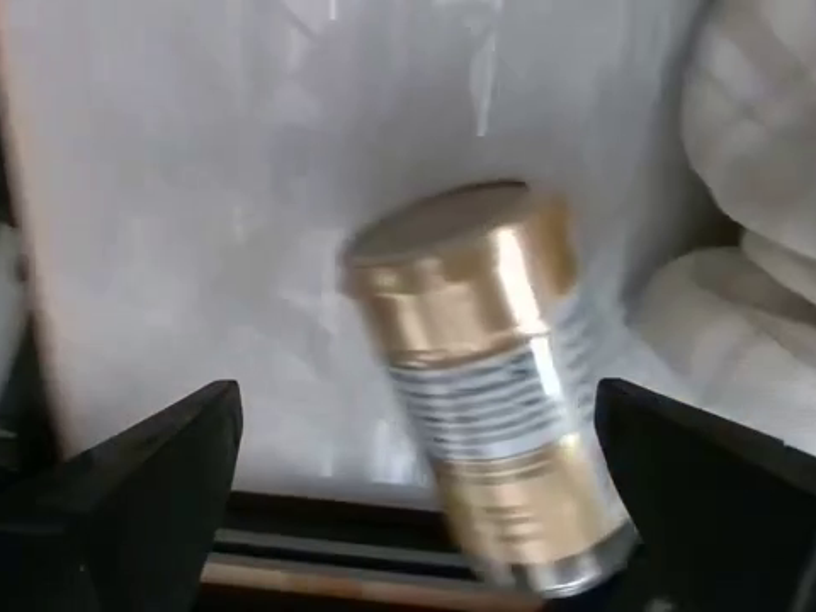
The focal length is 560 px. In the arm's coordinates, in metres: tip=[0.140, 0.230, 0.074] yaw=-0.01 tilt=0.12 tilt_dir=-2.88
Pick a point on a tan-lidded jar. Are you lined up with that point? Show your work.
Tan-lidded jar: at (488, 368)
Spot straight below the gripper: (428, 334)
Offset right in the picture ≈ 0.015 m
Offset up in the picture ≈ -0.009 m
Picture right, in the arm's axes = (cos(yaw), sin(yaw)) = (cos(-0.01), sin(-0.01)) = (1.000, -0.010)
Picture up, in the arm's axes = (-sin(yaw), cos(yaw)) = (0.010, 1.000)
Move = offset right · picture right + offset up · picture up = 0.015 · (1.000, -0.010) + (-0.009) · (0.010, 1.000) = (0.015, -0.009) m
Target = tip + move = (0.140, 0.230) + (0.015, -0.009) = (0.155, 0.221) m
Length of the move = √(0.015² + (-0.009)²) = 0.017 m
Lined up (within 0.02 m)? 0.017 < 0.02, so yes
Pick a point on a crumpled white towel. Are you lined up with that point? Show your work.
Crumpled white towel: at (787, 187)
Spot straight below the gripper: (428, 334)
Offset right in the picture ≈ 0.076 m
Offset up in the picture ≈ 0.038 m
Picture right, in the arm's axes = (cos(yaw), sin(yaw)) = (cos(-0.01), sin(-0.01)) = (1.000, -0.010)
Picture up, in the arm's axes = (-sin(yaw), cos(yaw)) = (0.010, 1.000)
Move = offset right · picture right + offset up · picture up = 0.076 · (1.000, -0.010) + 0.038 · (0.010, 1.000) = (0.076, 0.037) m
Target = tip + move = (0.140, 0.230) + (0.076, 0.037) = (0.216, 0.267) m
Length of the move = √(0.076² + 0.037²) = 0.085 m
Lined up (within 0.02 m)? 0.085 ≥ 0.02, so no
